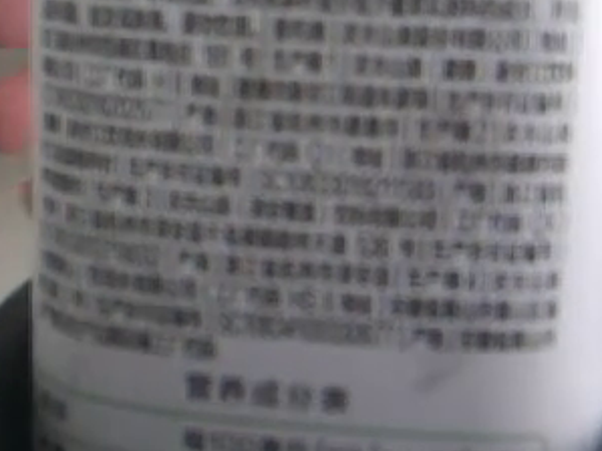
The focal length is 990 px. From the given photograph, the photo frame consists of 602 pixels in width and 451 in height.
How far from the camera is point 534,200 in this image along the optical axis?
83 millimetres

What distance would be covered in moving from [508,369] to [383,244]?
0.015 metres

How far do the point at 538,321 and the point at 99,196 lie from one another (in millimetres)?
39

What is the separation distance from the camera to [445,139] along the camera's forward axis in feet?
0.265

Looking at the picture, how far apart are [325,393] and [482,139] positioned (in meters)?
0.026

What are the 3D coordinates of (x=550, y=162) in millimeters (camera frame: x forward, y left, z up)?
(82, -21, 5)

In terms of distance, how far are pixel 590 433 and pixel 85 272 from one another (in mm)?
47

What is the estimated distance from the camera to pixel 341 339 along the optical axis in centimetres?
8.6

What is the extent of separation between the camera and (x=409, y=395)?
0.087 meters

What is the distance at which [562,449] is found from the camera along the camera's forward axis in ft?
0.296

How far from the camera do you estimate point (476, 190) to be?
0.082 metres

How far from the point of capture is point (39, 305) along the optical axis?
0.094m

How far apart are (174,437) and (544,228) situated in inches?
1.45

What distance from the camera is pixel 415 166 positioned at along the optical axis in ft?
0.267

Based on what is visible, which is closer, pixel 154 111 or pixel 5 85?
pixel 154 111

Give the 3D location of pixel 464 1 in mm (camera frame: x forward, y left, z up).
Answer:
(77, -13, 18)

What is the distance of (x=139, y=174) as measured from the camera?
0.277 feet

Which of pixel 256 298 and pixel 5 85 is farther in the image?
pixel 5 85

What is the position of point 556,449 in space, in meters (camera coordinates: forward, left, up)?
(0.090, -0.022, -0.019)

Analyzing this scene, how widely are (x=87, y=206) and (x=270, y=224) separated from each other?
1.6cm
